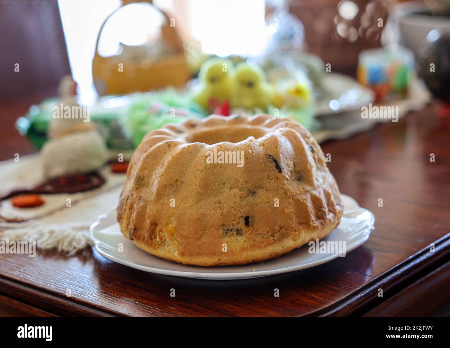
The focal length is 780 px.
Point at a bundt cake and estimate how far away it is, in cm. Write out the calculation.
Pixel: (227, 190)
Edges: (121, 199), (335, 183)
Size in pixels = sqrt((335 - 121)^2 + (199 - 183)^2) = 215 px
Actual size: about 19.3 cm
Depth = focal length * actual size / size in pixels = 780 * 19.3 / 215 = 70.0 cm
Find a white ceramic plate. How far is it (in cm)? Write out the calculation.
Pixel: (281, 264)
Edges: (99, 253), (367, 237)
Size in pixels = sqrt((367 - 99)^2 + (253 - 237)^2) = 268 px
Actual size: about 24.5 cm
Depth = focal length * actual size / size in pixels = 780 * 24.5 / 268 = 71.3 cm
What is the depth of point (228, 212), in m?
0.681
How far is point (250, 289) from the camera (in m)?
0.681
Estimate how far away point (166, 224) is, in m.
0.693
